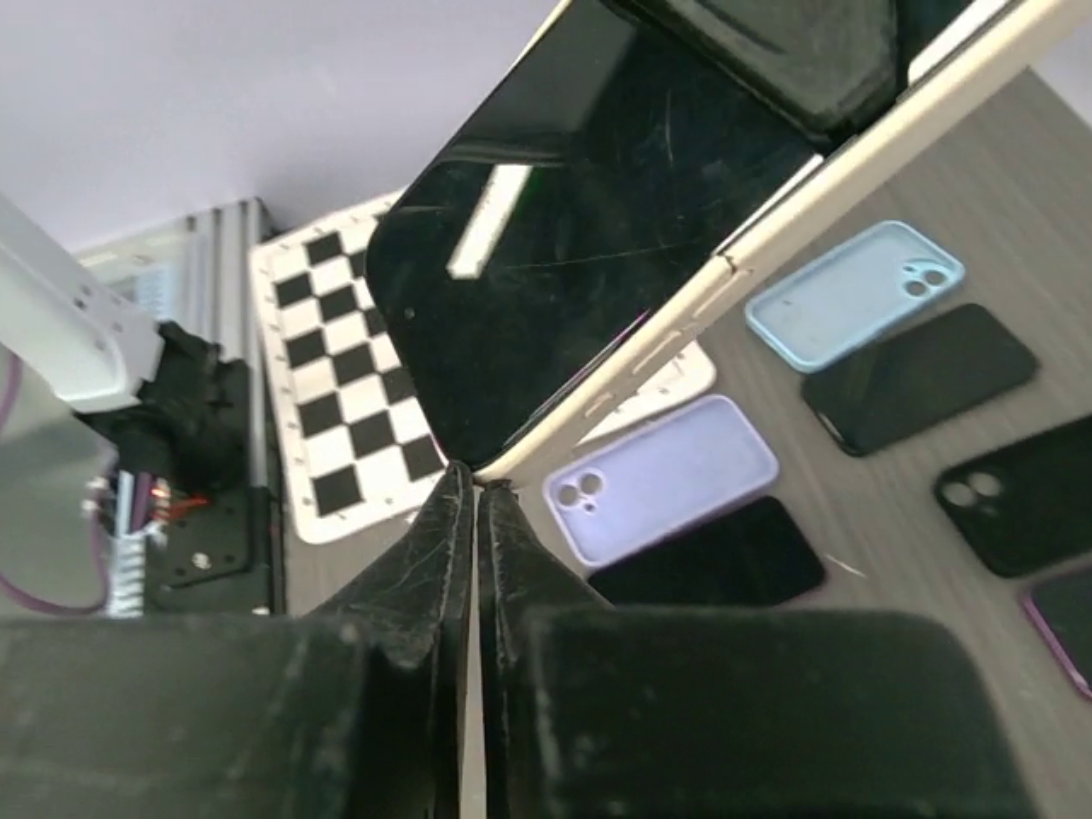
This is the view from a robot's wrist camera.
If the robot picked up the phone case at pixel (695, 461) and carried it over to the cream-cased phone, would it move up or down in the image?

up

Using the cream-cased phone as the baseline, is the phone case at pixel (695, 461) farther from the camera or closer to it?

farther

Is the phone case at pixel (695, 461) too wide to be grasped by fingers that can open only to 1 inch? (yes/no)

yes

